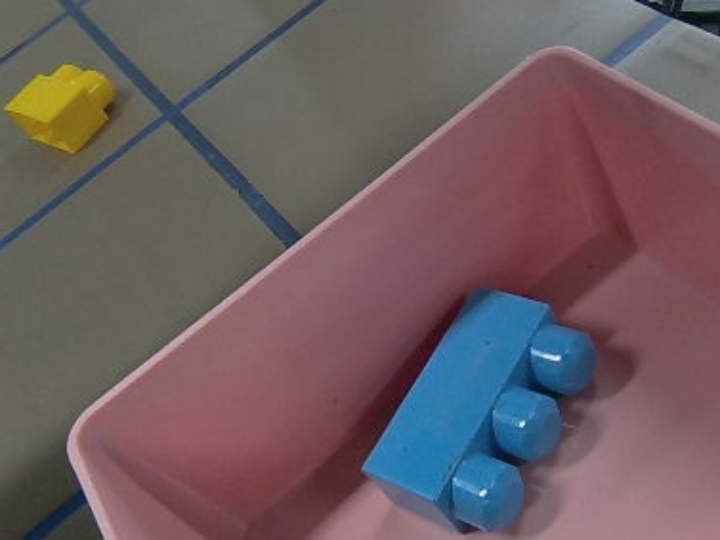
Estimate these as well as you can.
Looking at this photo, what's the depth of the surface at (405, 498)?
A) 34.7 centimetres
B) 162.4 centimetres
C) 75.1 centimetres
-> A) 34.7 centimetres
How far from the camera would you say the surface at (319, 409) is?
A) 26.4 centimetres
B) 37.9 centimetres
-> B) 37.9 centimetres
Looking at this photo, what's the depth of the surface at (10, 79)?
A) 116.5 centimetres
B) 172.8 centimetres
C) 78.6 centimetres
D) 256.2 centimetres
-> C) 78.6 centimetres
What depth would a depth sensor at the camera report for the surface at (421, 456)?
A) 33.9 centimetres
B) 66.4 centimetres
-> A) 33.9 centimetres
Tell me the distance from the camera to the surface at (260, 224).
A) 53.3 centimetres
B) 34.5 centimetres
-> A) 53.3 centimetres
